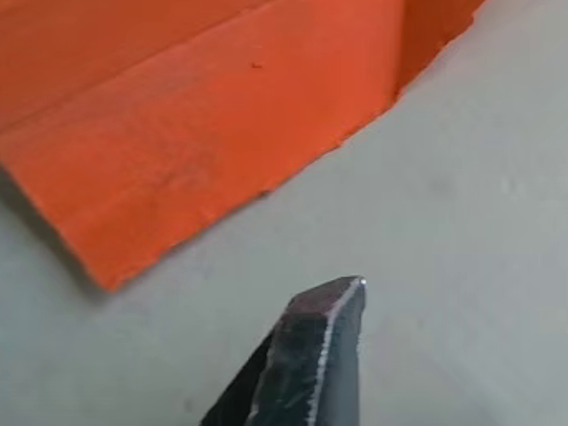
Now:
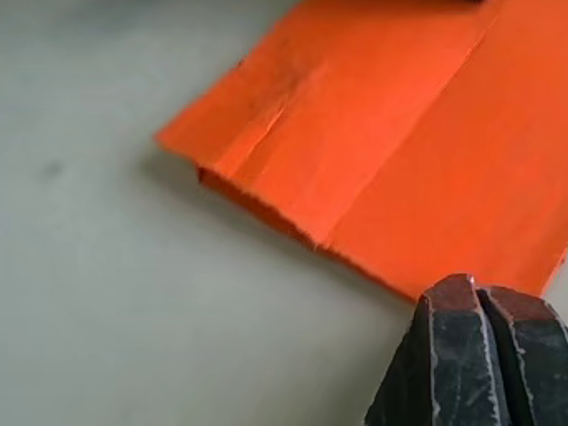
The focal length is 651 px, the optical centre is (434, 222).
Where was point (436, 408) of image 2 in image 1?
on the gripper
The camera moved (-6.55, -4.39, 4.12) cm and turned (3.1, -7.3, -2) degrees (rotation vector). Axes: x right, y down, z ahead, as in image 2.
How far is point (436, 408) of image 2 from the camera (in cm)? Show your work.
Match in image 1: it moves with the camera, so can't triangulate
Estimated depth ≈ 6.5 cm
